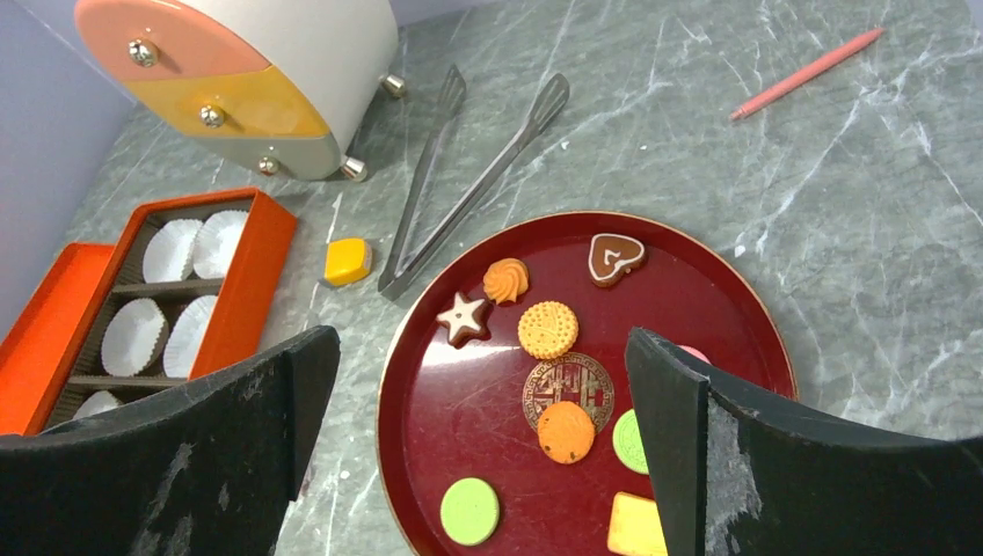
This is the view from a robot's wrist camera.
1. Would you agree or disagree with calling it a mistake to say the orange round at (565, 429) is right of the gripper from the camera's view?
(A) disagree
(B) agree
(A)
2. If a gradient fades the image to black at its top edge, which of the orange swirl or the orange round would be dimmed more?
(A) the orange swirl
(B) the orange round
(A)
